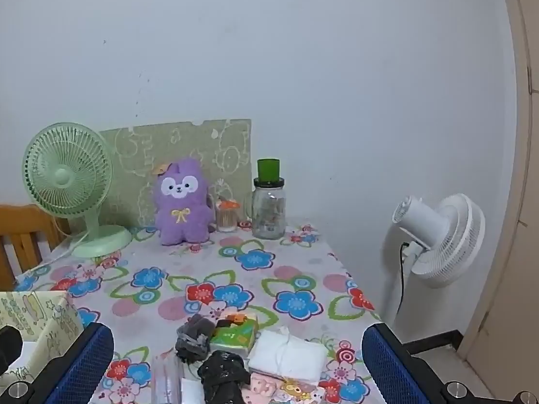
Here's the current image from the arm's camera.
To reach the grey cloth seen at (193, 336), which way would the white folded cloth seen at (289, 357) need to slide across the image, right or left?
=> left
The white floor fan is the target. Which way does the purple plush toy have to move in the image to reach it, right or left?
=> right
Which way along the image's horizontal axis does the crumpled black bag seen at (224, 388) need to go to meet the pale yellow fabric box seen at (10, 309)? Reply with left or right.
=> left
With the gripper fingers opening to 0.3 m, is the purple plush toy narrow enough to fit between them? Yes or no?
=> yes
